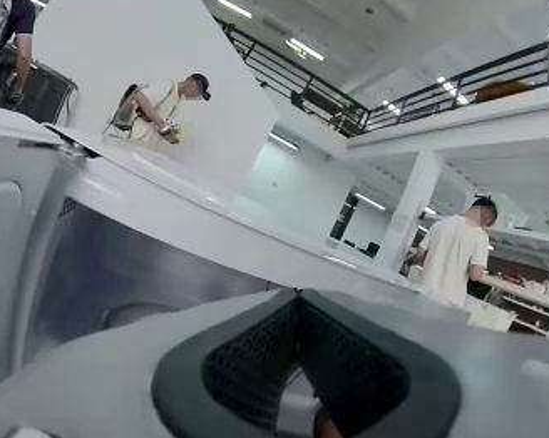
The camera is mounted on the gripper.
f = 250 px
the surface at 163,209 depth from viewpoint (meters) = 0.15
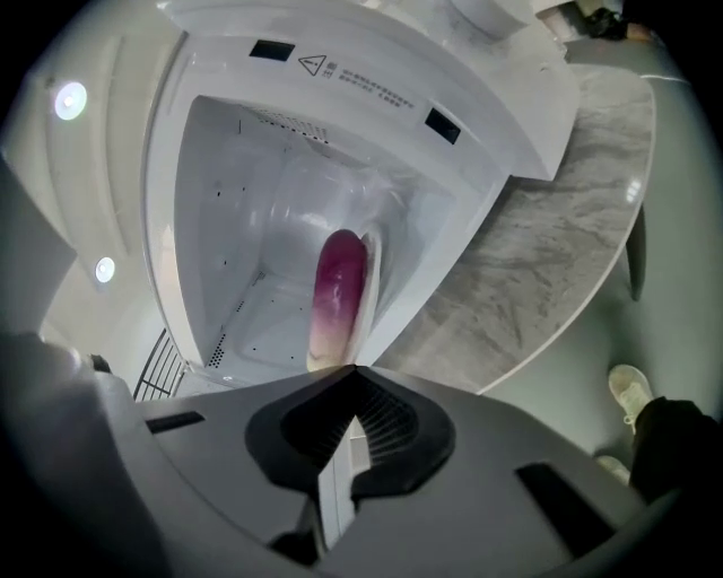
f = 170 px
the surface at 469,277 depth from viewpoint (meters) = 0.13
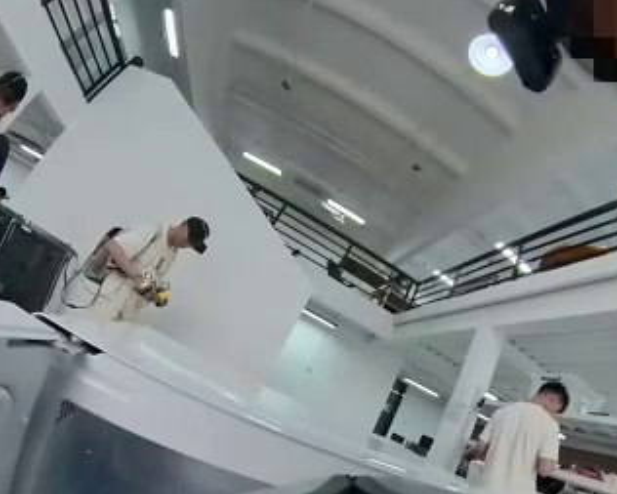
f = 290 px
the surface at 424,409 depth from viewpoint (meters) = 4.70
